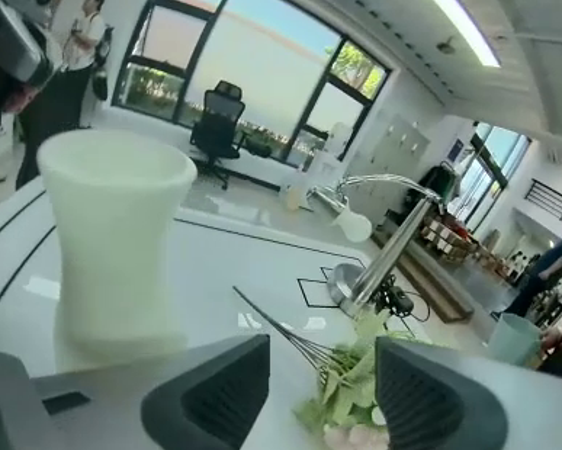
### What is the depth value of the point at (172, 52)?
2.28 m

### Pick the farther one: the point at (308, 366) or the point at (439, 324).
the point at (439, 324)

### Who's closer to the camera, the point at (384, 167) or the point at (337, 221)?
the point at (337, 221)

